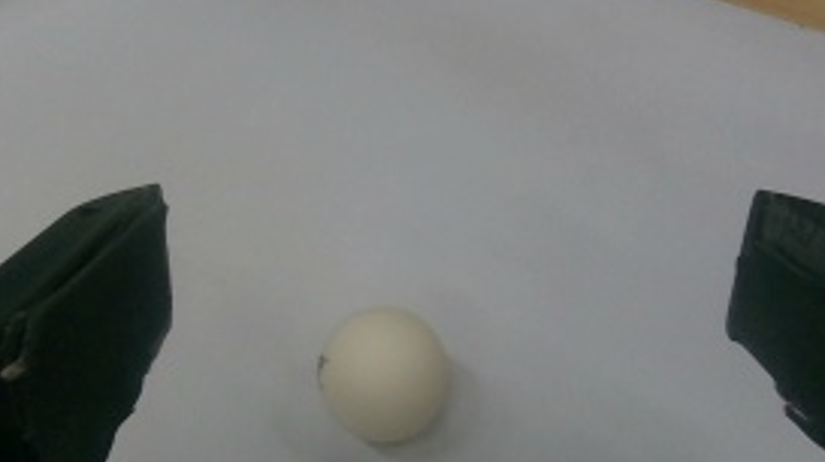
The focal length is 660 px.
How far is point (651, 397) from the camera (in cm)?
21.9
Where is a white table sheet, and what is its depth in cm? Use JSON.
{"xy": [457, 128], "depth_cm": 31.4}
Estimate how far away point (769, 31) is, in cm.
38.0
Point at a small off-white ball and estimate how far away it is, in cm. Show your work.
Pixel: (385, 363)
Opposite edges: (338, 329), (430, 420)
Apparent size = √((430 − 338)² + (420 − 329)²) = 129 px
Real size ≈ 3.8 cm
Depth = focal length × real size ÷ apparent size = 660 × 3.8 ÷ 129 = 19.4 cm
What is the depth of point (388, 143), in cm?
30.7
